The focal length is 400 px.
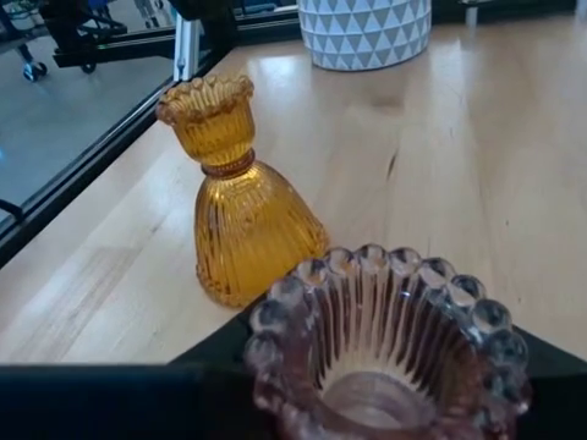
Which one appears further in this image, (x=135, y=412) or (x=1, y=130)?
(x=1, y=130)

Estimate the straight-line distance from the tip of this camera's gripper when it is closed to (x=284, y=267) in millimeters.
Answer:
78

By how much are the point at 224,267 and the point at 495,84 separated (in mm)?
257

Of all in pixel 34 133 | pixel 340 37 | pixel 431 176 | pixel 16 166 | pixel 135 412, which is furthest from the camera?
pixel 34 133

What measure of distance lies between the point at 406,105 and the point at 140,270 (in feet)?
0.730

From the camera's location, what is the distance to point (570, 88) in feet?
0.895

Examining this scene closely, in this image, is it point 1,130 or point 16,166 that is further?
point 1,130

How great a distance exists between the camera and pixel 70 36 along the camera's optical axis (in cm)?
59.5

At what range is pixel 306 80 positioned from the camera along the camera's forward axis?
38.4cm

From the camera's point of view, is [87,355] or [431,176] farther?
[431,176]

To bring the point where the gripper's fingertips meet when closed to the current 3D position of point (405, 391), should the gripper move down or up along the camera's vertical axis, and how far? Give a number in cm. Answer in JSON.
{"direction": "down", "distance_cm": 2.3}

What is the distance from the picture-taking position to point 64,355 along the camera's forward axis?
0.192 m

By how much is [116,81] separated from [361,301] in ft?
11.714

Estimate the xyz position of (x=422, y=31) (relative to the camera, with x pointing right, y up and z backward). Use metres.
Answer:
(0.121, 0.177, -0.364)

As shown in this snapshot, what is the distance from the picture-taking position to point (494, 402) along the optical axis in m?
0.058

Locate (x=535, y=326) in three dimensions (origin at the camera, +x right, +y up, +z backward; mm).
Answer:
(95, -42, -149)

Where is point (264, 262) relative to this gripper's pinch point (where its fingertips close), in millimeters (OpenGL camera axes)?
(-31, 0, -72)

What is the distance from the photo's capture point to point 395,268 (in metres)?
0.093

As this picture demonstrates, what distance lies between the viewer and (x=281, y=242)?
0.592 ft

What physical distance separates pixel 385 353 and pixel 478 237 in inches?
4.65

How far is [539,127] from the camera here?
0.247 m

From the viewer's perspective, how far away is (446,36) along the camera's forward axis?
1.301 feet

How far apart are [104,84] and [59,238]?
3.395 meters

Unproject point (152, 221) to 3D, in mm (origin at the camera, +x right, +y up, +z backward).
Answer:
(-88, -1, -259)

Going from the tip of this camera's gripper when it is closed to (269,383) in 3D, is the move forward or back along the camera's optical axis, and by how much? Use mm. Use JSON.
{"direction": "back", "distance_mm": 48}

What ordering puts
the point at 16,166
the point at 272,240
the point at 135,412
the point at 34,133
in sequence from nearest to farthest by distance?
the point at 135,412, the point at 272,240, the point at 16,166, the point at 34,133

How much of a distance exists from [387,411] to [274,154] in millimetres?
220
